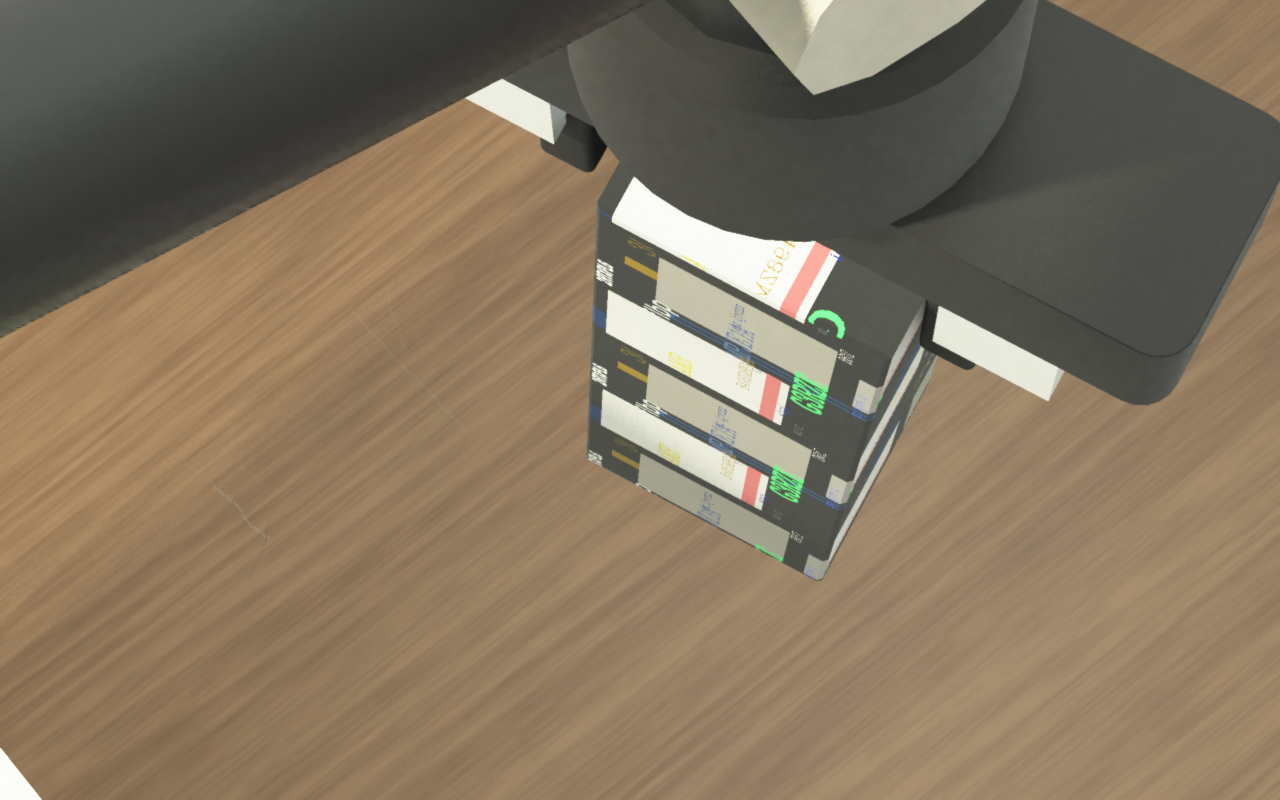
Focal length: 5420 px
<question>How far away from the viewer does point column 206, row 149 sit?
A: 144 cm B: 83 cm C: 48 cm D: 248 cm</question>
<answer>C</answer>
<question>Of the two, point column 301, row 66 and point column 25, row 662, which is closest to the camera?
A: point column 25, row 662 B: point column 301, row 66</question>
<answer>B</answer>
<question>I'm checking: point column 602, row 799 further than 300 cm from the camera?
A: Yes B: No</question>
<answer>B</answer>
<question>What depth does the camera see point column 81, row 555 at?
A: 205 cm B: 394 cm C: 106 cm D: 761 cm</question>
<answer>A</answer>
